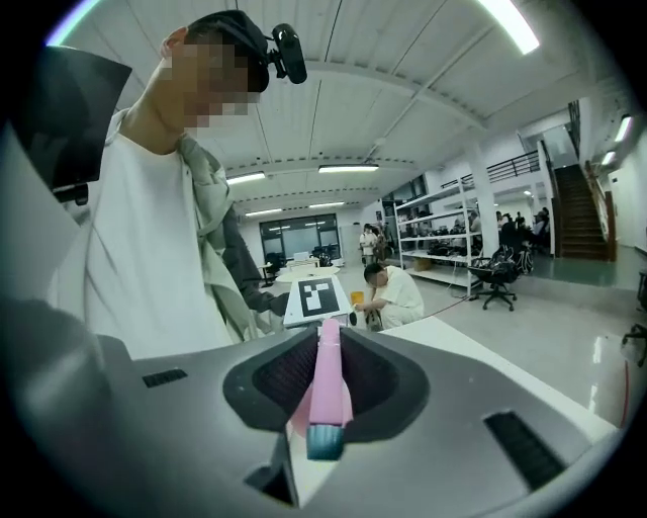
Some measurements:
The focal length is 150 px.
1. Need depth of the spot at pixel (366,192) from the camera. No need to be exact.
443cm
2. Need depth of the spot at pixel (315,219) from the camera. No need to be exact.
482cm
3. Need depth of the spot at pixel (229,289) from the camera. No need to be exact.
23cm
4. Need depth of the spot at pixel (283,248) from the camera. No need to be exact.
484cm
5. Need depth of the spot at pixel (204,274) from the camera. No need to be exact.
21cm
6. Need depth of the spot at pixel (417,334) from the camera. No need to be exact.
53cm
